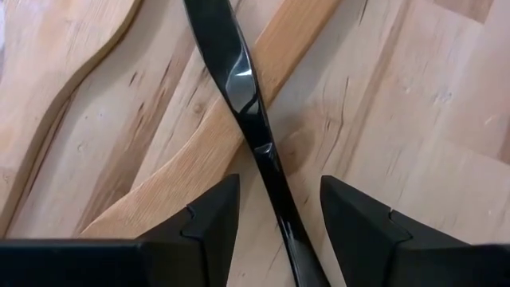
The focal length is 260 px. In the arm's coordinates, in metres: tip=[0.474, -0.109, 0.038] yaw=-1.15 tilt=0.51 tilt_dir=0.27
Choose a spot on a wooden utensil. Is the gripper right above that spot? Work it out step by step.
Wooden utensil: pixel (62, 33)
Where the gripper would land: (276, 190)
Error right in the image ≈ -0.105 m
Error up in the image ≈ 0.078 m
Image right, in the arm's axes = (cos(yaw), sin(yaw)) = (cos(-1.15), sin(-1.15)) = (0.408, -0.913)
Image up, in the arm's axes = (-sin(yaw), cos(yaw)) = (0.913, 0.408)
Move = error right × image right + error up × image up = -0.105 × (0.408, -0.913) + 0.078 × (0.913, 0.408) = (0.028, 0.128) m
New position = tip + move = (0.474, -0.109) + (0.028, 0.128) = (0.502, 0.019) m
Distance to move = √(0.028² + 0.128²) = 0.131 m
Lined up (within 0.02 m)? 0.131 ≥ 0.02, so no
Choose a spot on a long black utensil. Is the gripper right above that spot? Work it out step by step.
Long black utensil: pixel (218, 35)
Where the gripper would land: (276, 190)
Error right in the image ≈ -0.027 m
Error up in the image ≈ 0.071 m
Image right, in the arm's axes = (cos(yaw), sin(yaw)) = (cos(-1.15), sin(-1.15)) = (0.408, -0.913)
Image up, in the arm's axes = (-sin(yaw), cos(yaw)) = (0.913, 0.408)
Move = error right × image right + error up × image up = -0.027 × (0.408, -0.913) + 0.071 × (0.913, 0.408) = (0.054, 0.054) m
New position = tip + move = (0.474, -0.109) + (0.054, 0.054) = (0.528, -0.055) m
Distance to move = √(0.054² + 0.054²) = 0.076 m
Lined up (within 0.02 m)? 0.076 ≥ 0.02, so no
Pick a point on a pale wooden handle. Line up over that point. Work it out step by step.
Pale wooden handle: pixel (195, 168)
Where the gripper would land: (276, 190)
Error right in the image ≈ -0.038 m
Error up in the image ≈ 0.010 m
Image right, in the arm's axes = (cos(yaw), sin(yaw)) = (cos(-1.15), sin(-1.15)) = (0.408, -0.913)
Image up, in the arm's axes = (-sin(yaw), cos(yaw)) = (0.913, 0.408)
Move = error right × image right + error up × image up = -0.038 × (0.408, -0.913) + 0.010 × (0.913, 0.408) = (-0.006, 0.039) m
New position = tip + move = (0.474, -0.109) + (-0.006, 0.039) = (0.468, -0.070) m
Distance to move = √((-0.006)² + 0.039²) = 0.039 m
Lined up already (within 0.02 m)? 0.039 ≥ 0.02, so no
